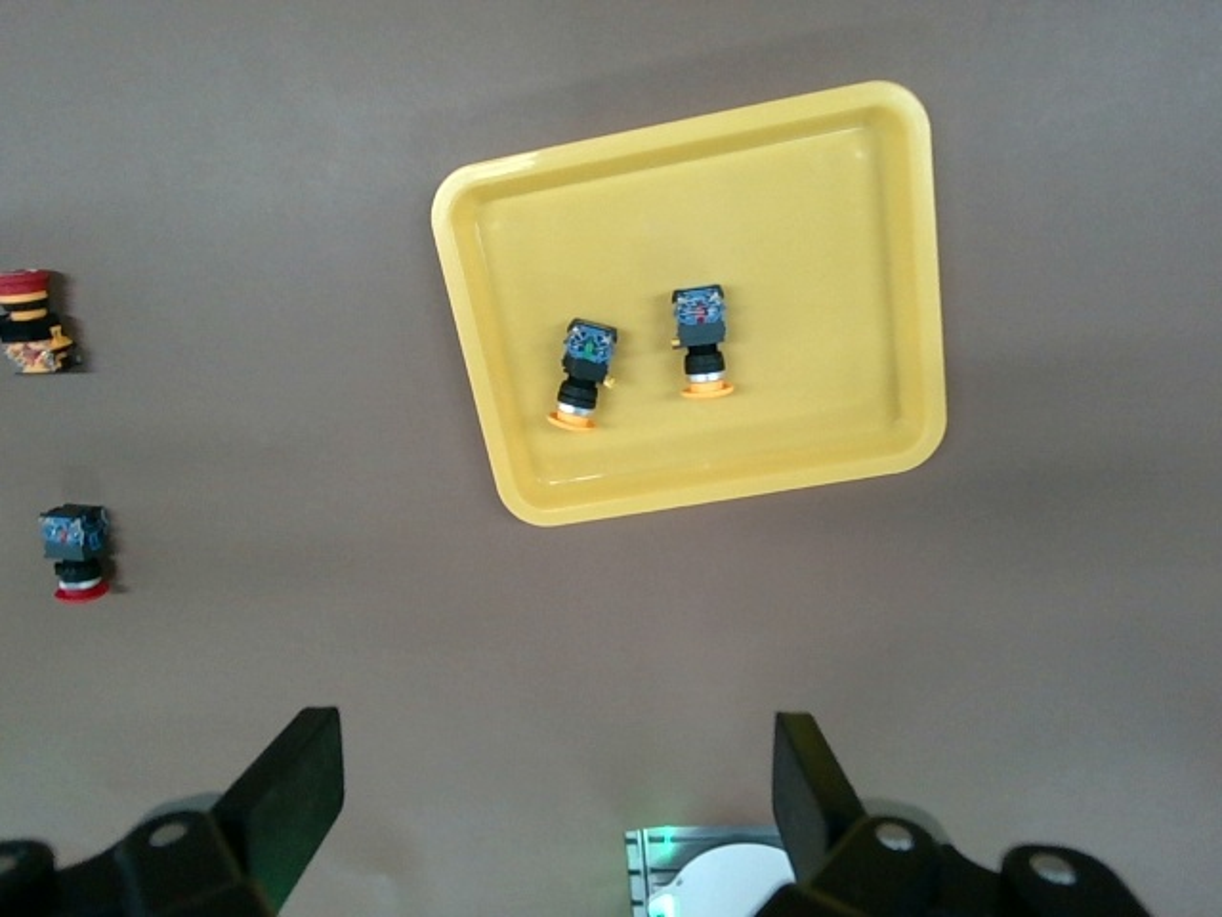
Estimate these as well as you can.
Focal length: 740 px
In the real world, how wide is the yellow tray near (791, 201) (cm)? 33.4 cm or so.
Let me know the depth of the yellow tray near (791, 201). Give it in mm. About 514 mm from the camera.
